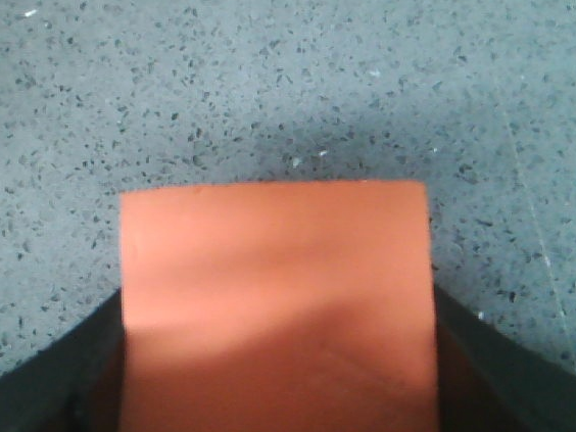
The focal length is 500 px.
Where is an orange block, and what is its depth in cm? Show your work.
Pixel: (280, 319)
Endpoints: (124, 319), (434, 319)
Apparent span = 434 - 124 = 310 px
Real span: about 5.6 cm
Depth = focal length * real span / apparent span = 500 * 5.6 / 310 = 9.0 cm
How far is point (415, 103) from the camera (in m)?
0.17
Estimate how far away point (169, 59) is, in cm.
17.1
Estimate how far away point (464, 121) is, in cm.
16.7
